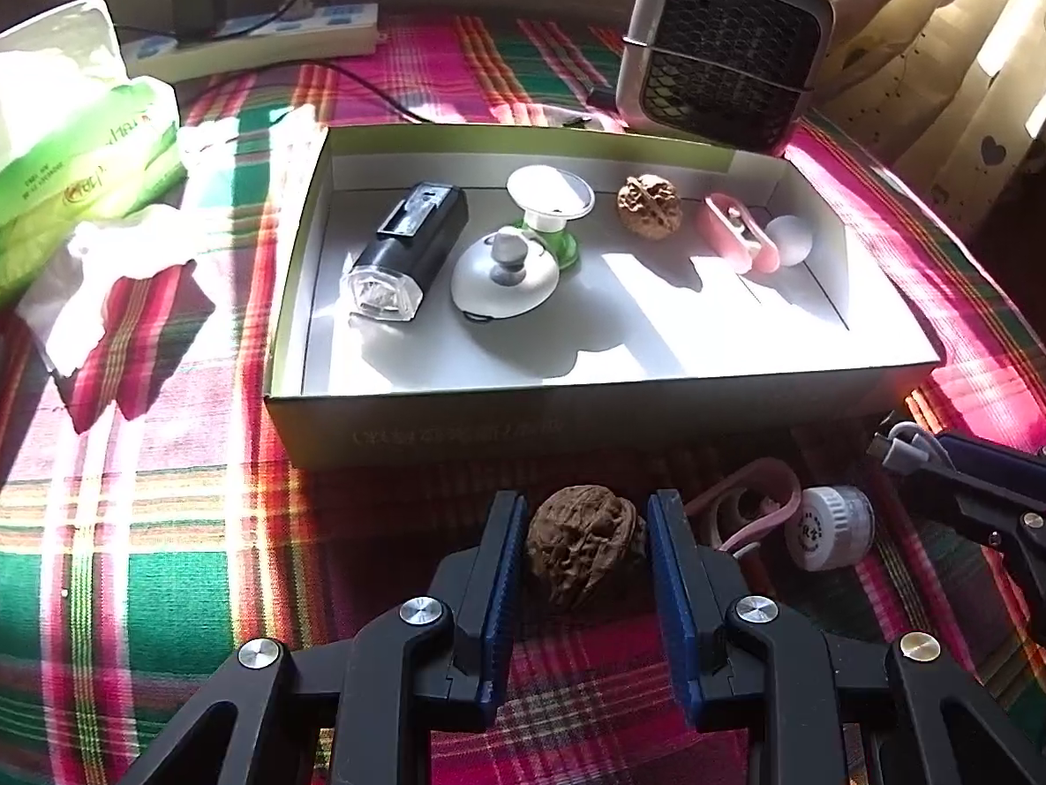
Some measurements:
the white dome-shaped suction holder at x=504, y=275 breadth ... 38 mm.
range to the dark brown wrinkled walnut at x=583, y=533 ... 105 mm.
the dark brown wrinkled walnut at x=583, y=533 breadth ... 25 mm.
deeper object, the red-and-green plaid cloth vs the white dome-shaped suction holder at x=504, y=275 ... The white dome-shaped suction holder.
